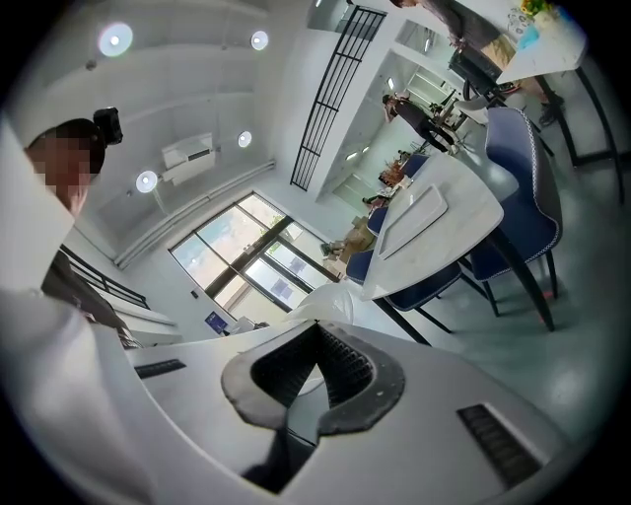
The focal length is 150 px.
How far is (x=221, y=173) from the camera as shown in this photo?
162.08 inches

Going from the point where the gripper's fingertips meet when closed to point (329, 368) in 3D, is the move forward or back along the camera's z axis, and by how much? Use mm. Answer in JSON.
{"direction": "back", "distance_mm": 20}

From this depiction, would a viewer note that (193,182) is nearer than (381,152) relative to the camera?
Yes

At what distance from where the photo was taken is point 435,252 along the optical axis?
35.9cm

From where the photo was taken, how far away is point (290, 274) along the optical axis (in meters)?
3.947

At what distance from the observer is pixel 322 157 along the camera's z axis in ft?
13.885

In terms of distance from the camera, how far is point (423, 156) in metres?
1.119

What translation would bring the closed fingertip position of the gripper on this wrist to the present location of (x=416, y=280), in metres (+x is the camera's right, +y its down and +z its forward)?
(0.286, 0.038, 0.263)

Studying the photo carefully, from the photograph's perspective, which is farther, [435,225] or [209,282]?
[209,282]

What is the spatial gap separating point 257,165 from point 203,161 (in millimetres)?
2086

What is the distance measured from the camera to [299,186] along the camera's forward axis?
5450 mm

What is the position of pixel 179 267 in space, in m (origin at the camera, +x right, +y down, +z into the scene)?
(-3.303, 0.472, 2.850)

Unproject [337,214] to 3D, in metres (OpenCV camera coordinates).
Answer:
(0.758, -1.230, 5.338)

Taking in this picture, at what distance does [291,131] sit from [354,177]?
3.348 meters

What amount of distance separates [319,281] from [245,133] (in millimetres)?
4823

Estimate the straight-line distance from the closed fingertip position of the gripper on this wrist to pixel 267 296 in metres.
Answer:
3.788

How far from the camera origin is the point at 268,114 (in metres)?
3.657

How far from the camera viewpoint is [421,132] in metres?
1.856

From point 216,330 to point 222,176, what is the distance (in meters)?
4.453

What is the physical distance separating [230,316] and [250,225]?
2598mm

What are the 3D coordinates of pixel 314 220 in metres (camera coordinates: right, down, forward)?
(-0.094, -0.919, 4.876)

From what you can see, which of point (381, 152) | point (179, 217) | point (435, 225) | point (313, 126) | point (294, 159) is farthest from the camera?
point (381, 152)

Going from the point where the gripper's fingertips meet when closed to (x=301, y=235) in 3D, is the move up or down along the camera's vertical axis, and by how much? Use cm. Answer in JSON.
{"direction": "up", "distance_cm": 46.6}

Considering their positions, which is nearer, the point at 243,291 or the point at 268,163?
the point at 243,291

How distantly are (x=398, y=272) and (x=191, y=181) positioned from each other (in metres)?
5.141

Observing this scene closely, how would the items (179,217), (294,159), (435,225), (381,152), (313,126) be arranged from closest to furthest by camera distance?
(435,225) → (179,217) → (313,126) → (294,159) → (381,152)

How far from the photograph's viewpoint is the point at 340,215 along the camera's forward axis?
5.353 meters
